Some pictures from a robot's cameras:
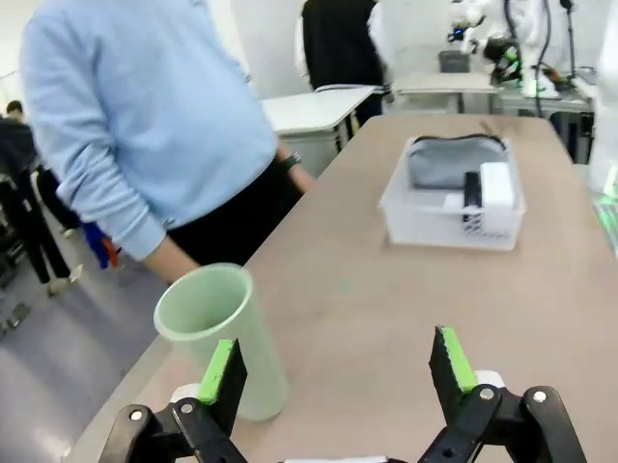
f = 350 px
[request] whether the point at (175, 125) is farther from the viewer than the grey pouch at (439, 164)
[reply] No
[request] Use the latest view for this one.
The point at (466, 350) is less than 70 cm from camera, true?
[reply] Yes
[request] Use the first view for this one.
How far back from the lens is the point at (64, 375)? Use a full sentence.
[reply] Relative to the camera, the point at (64, 375) sits at a depth of 152.0 cm.
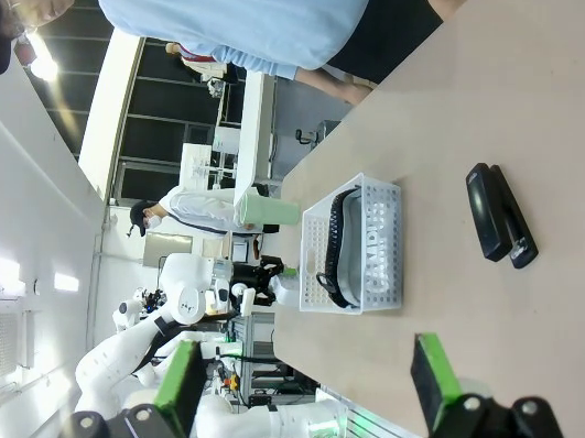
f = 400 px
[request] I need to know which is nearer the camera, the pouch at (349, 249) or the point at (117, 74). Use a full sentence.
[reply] Of the pouch at (349, 249) and the point at (117, 74), the camera is closer to the pouch at (349, 249).
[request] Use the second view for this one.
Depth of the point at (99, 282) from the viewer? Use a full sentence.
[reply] The distance between the lens and the point at (99, 282) is 466.5 cm.
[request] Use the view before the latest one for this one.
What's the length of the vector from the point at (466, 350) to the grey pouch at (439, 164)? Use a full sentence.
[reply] Measured point to point, the point at (466, 350) and the grey pouch at (439, 164) are 38.7 cm apart.
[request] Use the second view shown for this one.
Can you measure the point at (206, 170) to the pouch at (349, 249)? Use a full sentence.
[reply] As the crow flies, the point at (206, 170) to the pouch at (349, 249) is 380.5 cm.
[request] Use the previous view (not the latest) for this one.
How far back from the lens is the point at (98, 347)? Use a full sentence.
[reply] The point at (98, 347) sits 167.6 cm from the camera.
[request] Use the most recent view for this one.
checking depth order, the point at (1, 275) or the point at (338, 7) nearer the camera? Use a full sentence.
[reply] Between the point at (1, 275) and the point at (338, 7), the one that comes first in depth is the point at (338, 7).
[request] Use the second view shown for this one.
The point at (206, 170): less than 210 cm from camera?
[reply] No
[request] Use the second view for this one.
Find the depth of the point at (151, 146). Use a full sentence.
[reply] In camera coordinates, the point at (151, 146) has a depth of 509.1 cm.
